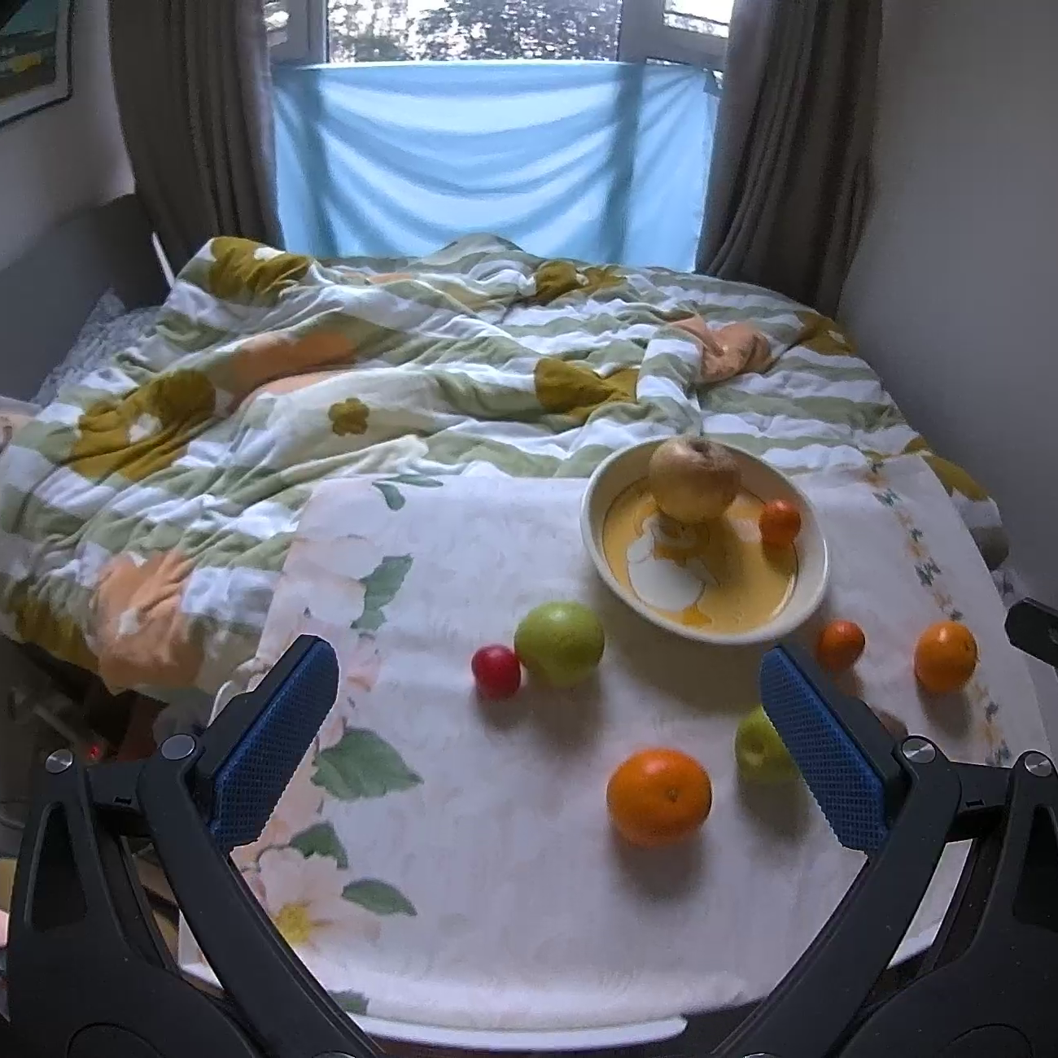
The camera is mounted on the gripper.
From the camera's spot, on which side of the small red fruit located at (497, 670) should I tell someone to look for the orange located at (660, 791), right or left?
Right.

If every pixel's x is replaced by the image width minus x, which side of the small red fruit located at (497, 670) does the orange located at (660, 791) land on, left or right?
Left.

